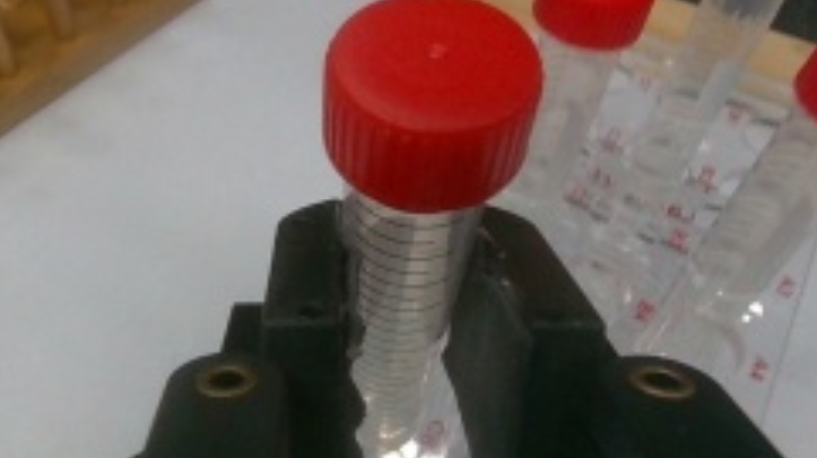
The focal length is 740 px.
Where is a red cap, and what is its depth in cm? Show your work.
Position in the image: (432, 66)
Edges: (328, 98), (535, 108)
Span in the image = √((535 − 328)² + (108 − 98)²) = 207 px
Actual span ≈ 1.5 cm
Depth = focal length × actual span ÷ span in the image = 740 × 1.5 ÷ 207 = 5.4 cm
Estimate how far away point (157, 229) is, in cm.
26.0
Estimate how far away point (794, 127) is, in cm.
13.1
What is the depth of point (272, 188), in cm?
27.2
